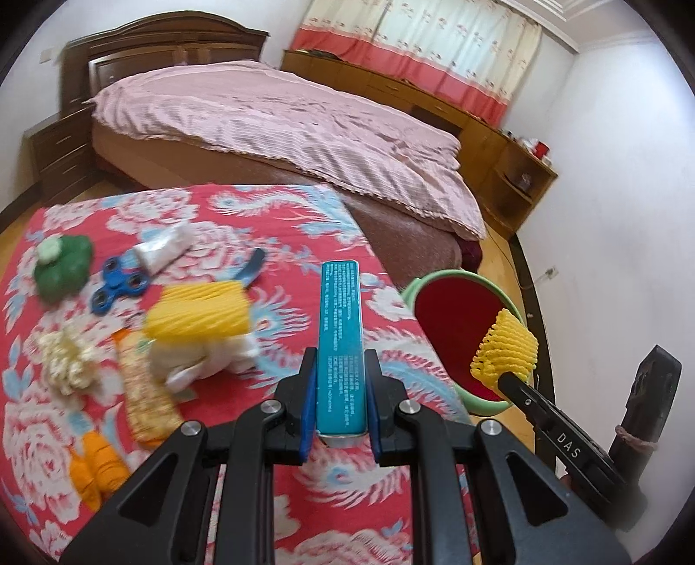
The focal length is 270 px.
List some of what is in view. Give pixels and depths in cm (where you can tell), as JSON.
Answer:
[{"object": "snack wrapper", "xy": [148, 399], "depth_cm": 14.3}, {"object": "green toy", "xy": [62, 265]}, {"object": "teal medicine box", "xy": [339, 343], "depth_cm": 10.4}, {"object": "red floral table", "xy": [308, 516], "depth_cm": 14.2}, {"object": "bin", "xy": [452, 322], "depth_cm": 48.7}, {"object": "blue spinner", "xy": [122, 287], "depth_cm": 19.8}]

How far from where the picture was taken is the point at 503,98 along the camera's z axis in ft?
6.604

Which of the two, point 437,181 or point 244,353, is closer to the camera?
point 244,353

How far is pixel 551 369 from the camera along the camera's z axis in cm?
100.5

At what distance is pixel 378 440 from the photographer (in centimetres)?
6.9

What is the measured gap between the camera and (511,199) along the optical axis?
80.75 inches

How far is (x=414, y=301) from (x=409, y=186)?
0.442m

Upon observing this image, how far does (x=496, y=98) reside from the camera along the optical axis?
2062mm

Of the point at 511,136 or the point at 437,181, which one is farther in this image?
the point at 511,136

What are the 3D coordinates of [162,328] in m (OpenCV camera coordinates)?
(-0.115, 0.026, 0.139)

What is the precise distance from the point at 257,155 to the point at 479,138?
97.47 inches

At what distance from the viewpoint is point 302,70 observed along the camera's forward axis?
233.5 cm

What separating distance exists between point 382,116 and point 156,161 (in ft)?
4.211

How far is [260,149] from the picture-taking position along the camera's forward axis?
27.03 inches

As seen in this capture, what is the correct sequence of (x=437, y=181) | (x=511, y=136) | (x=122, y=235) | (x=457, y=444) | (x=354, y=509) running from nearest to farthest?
(x=457, y=444)
(x=354, y=509)
(x=122, y=235)
(x=437, y=181)
(x=511, y=136)

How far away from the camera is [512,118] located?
2141 millimetres

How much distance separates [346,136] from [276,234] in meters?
0.744

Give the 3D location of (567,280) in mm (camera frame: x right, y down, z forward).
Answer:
(1293, -39, 1144)
